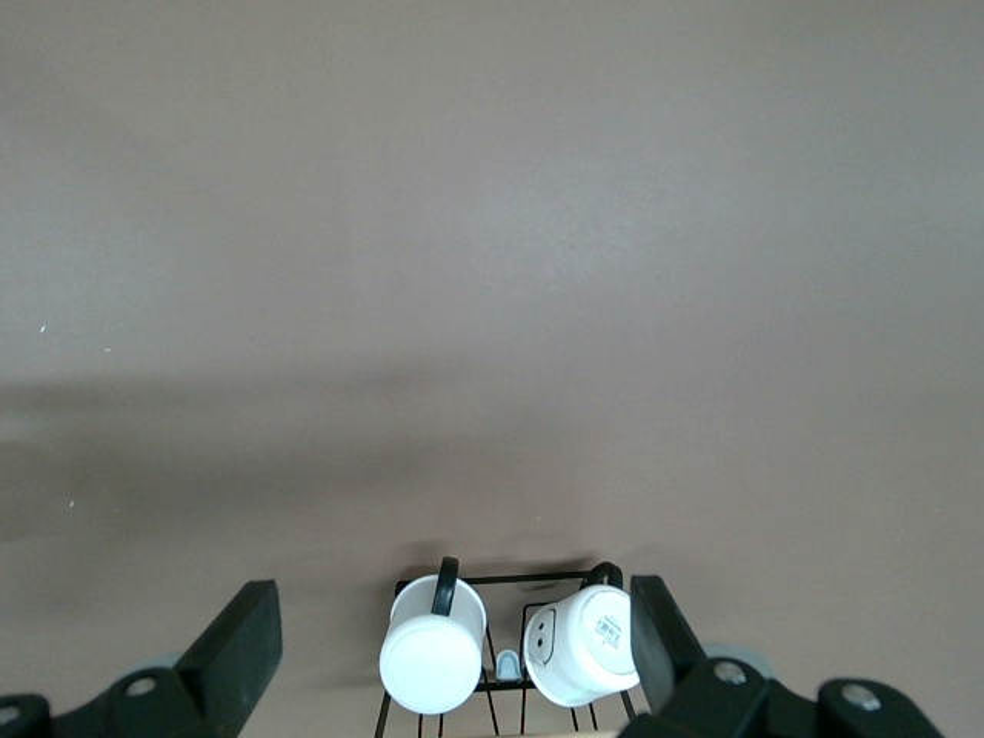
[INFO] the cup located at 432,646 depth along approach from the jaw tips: 0.309 m
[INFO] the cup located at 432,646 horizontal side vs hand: Left
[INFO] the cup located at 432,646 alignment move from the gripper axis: Left: 0.039 m, down: 0.207 m
